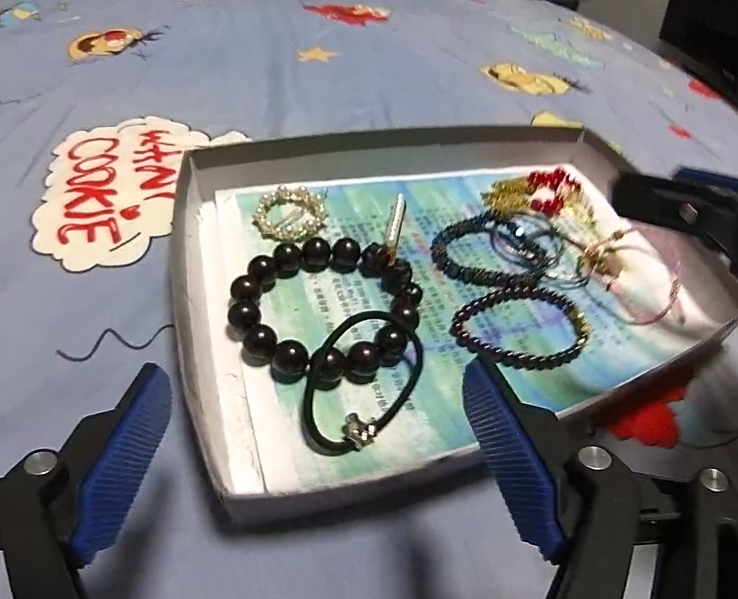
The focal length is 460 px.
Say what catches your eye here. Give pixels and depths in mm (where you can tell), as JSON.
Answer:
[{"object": "small dark bead bracelet", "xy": [525, 353]}, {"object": "dark blue bead bracelet", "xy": [457, 271]}, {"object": "black hair tie", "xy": [412, 375]}, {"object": "shallow grey tray", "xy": [187, 293], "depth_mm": 179}, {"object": "pearl ring clip", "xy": [288, 214]}, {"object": "large black bead bracelet", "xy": [258, 289]}]

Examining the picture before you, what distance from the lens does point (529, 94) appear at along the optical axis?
0.443 m

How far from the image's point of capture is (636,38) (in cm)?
145.4

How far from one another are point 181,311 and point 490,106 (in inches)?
13.93

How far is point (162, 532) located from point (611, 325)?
0.232 metres

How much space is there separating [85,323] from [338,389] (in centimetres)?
11.6

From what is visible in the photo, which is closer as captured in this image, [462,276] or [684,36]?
[462,276]

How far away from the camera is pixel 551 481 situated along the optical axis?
0.075 metres

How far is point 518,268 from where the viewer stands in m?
0.249

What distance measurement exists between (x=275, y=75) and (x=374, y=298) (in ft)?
0.912

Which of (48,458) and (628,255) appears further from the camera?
(628,255)

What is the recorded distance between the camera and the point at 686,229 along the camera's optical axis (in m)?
0.134

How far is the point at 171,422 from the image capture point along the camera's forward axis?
0.160 metres

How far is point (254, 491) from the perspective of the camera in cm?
14.9

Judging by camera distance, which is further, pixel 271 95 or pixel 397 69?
pixel 397 69

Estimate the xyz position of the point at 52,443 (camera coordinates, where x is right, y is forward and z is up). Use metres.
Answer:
(-0.118, 0.140, -0.060)

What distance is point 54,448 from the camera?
140mm

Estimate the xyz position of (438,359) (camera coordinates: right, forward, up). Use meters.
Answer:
(0.031, 0.201, -0.027)
